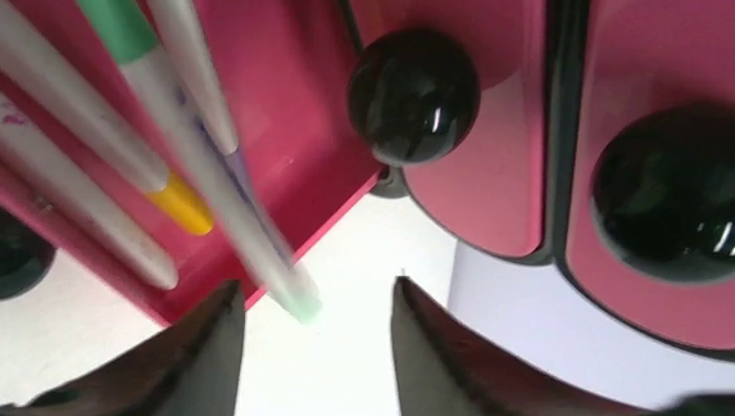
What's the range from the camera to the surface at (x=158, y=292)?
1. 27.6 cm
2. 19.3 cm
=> 2
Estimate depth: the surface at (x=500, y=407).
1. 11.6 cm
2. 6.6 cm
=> 2
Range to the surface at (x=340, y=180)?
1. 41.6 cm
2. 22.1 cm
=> 2
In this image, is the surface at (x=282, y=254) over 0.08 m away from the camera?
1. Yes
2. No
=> 1
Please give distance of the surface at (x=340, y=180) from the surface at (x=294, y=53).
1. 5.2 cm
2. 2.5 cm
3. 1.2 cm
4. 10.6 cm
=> 1
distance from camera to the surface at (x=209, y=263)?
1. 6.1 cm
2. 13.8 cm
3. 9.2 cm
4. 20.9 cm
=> 4
